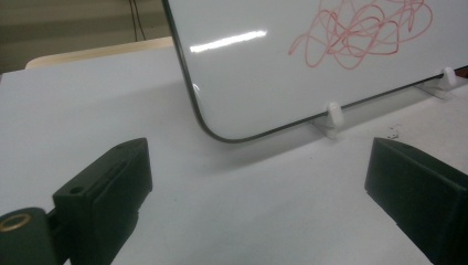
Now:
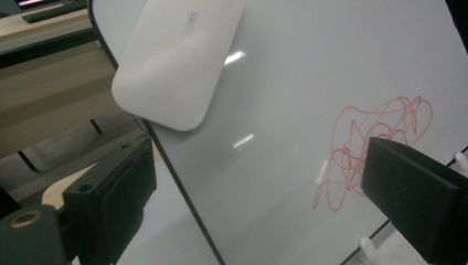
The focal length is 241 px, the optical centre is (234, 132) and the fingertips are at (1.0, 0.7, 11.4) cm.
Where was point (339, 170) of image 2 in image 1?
[323, 30]
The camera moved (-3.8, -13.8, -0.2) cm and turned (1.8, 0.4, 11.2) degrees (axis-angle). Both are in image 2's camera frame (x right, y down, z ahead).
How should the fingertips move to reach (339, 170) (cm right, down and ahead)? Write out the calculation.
In image 1: (323, 30)
Lens distortion: small
Without the rotation = (323, 30) rotated by (-1.8, -0.4, -11.2) degrees = (299, 24)
Shift in y = 24 - 170 = -146 px
Pixels from centre = 24 - 132 = -108 px
Depth = (focal length · move down - pixels from centre · move ahead) / shift = (241 · (-13.8) - (-108) · (-0.2)) / (-146) = (-3325.8 - 21.6) / (-146) = -3347.4 / (-146) = 22.9 cm
Right of the camera = (x - centre x) · depth / focal length = (339 - 234) · 22.9 / 241 = 10.0 cm
Down from the camera = (y - centre y) · depth / focal length = (170 - 132) · 22.9 / 241 = 3.6 cm
From the fingertips = (right, down, depth) - fingertips = (10.0, 3.6, 22.9) - (1.0, 0.7, 11.4) = (9.0, 2.9, 11.5) cm
Would closing now pinch that exact spot? no
